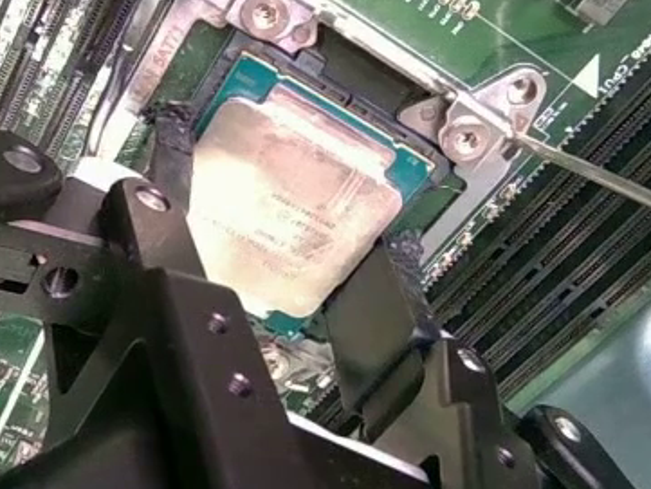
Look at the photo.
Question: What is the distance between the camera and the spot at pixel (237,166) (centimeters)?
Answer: 14.0

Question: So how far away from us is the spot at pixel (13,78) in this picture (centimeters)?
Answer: 13.1

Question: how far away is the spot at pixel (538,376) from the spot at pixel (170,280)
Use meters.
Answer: 0.126

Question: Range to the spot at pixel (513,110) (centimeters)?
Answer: 14.7

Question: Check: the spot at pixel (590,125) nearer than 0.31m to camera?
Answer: yep

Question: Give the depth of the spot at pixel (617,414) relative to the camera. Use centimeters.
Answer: 17.4

